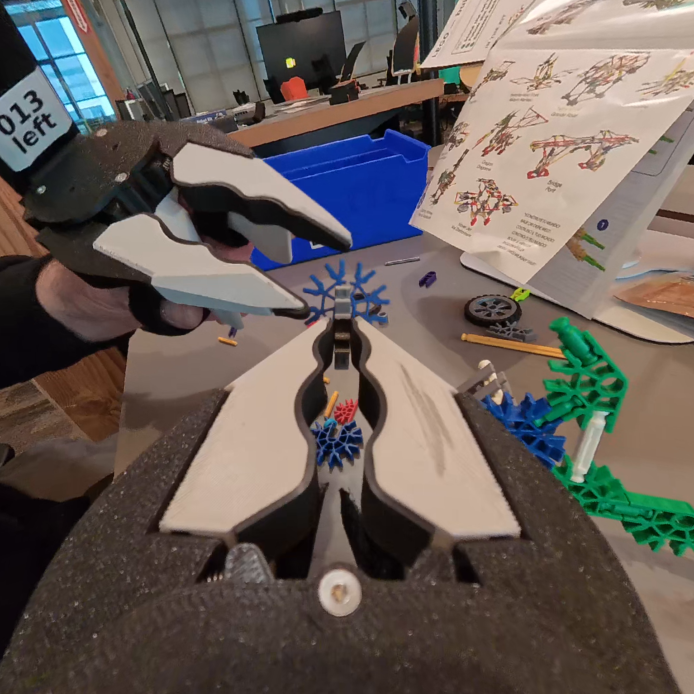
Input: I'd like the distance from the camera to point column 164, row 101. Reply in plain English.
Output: In camera coordinates, point column 164, row 101 has a depth of 337.6 cm.
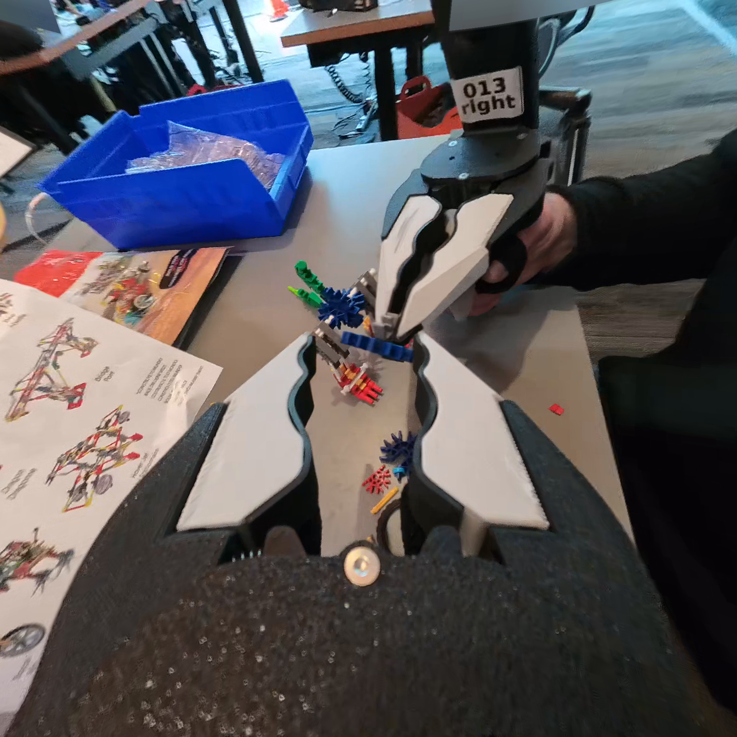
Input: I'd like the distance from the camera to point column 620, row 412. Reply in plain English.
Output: In camera coordinates, point column 620, row 412 has a depth of 30.5 cm.
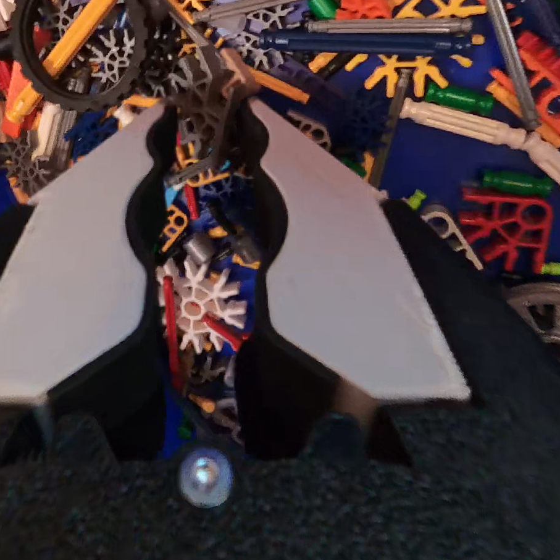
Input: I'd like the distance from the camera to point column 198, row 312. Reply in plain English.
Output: In camera coordinates, point column 198, row 312 has a depth of 18.7 cm.
